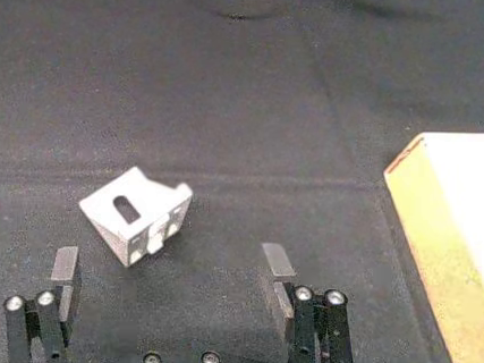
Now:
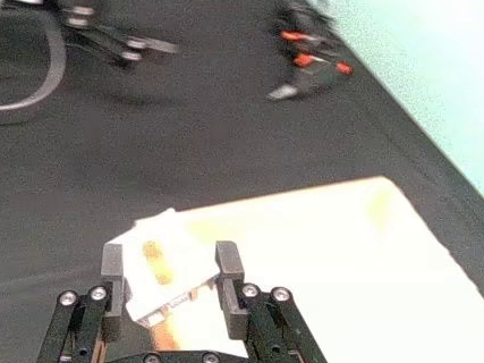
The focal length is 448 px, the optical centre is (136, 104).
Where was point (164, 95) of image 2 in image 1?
[421, 9]
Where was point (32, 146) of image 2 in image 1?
[267, 43]
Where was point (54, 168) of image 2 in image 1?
[292, 69]
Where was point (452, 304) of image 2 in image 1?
out of view
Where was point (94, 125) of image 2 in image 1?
[336, 30]
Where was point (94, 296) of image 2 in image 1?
on the gripper
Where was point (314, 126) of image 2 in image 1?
out of view
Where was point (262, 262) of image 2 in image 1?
out of view
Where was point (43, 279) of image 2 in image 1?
[284, 182]
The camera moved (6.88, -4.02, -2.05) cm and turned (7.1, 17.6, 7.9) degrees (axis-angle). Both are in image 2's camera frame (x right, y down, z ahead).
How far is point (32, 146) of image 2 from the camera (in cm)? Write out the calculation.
In image 1: (267, 43)
Lens distortion: small
Corrected for the turn = (267, 43) rotated by (-7.1, -17.6, -7.9) degrees = (120, 93)
Shift in x = 120 - 32 = 88 px
Pixels from centre = 120 - 136 = -16 px
Depth = (focal length * move right - pixels from centre * move ahead) / shift = (448 * 6.88 - (-16) * (-2.05)) / 88 = (3082.24 - 32.8) / 88 = 3049.44 / 88 = 34.7 cm
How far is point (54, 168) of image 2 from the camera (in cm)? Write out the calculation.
In image 1: (292, 69)
Lens distortion: small
Corrected for the turn = (292, 69) rotated by (-7.1, -17.6, -7.9) degrees = (146, 115)
Shift in x = 146 - 54 = 92 px
Pixels from centre = 146 - 136 = 10 px
Depth = (focal length * move right - pixels from centre * move ahead) / shift = (448 * 6.88 - 10 * (-2.05)) / 92 = (3082.24 - (-20.5)) / 92 = 3102.74 / 92 = 33.7 cm
